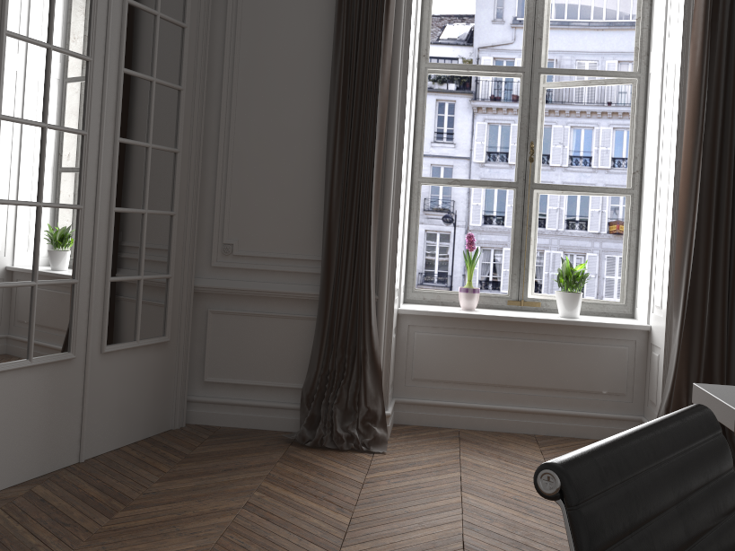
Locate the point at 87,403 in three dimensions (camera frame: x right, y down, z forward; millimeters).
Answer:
(-1289, 586, 3754)

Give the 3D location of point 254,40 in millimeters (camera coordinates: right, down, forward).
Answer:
(-639, -1325, 4430)

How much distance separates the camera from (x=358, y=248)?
4309 millimetres

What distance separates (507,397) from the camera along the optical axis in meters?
4.73

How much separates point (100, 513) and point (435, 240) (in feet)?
17.0

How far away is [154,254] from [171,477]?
116 centimetres

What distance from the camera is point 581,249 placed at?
305 inches

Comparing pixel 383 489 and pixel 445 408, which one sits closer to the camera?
pixel 383 489

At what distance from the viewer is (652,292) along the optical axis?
15.0 ft

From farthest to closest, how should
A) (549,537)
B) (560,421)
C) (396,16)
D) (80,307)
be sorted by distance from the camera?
(560,421) → (396,16) → (80,307) → (549,537)

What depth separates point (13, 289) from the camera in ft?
10.8

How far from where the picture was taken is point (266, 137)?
14.6ft

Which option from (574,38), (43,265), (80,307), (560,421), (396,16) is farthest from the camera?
(574,38)

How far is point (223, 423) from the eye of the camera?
14.9 feet

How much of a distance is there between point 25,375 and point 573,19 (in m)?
6.21

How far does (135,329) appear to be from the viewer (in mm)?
4052

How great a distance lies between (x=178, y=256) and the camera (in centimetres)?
432

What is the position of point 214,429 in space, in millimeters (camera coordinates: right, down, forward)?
(-841, 841, 4457)

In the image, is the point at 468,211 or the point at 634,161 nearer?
the point at 634,161

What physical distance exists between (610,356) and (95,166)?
3.02m

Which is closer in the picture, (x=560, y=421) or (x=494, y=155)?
(x=560, y=421)

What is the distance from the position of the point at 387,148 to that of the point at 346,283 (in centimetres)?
77

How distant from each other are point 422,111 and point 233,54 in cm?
125
